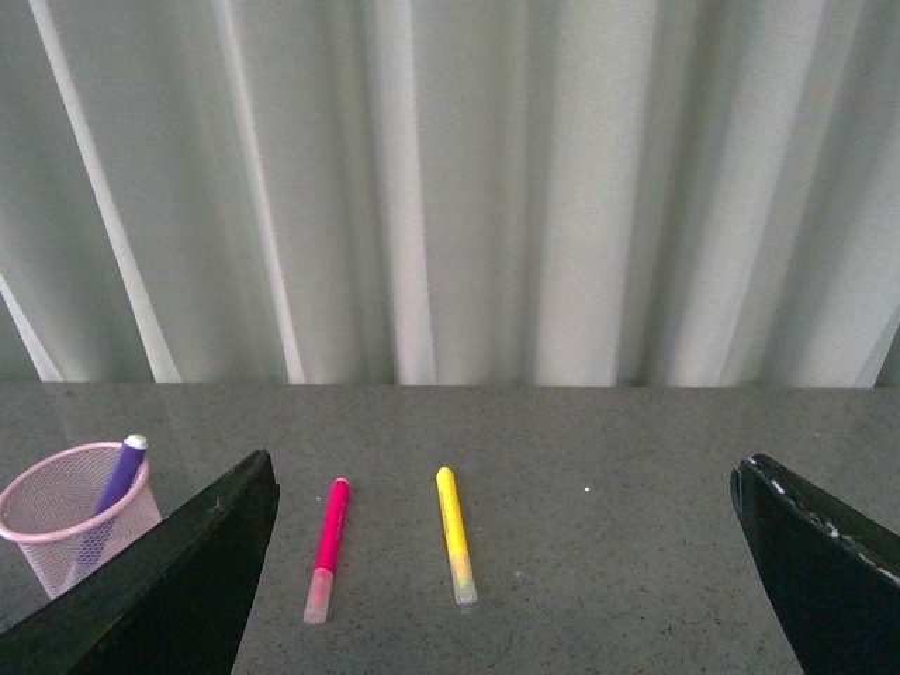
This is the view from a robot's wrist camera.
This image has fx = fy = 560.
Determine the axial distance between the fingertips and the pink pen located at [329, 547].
0.219 m

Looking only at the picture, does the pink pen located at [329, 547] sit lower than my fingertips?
yes

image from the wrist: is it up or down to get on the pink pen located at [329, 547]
down

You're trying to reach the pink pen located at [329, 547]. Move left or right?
left

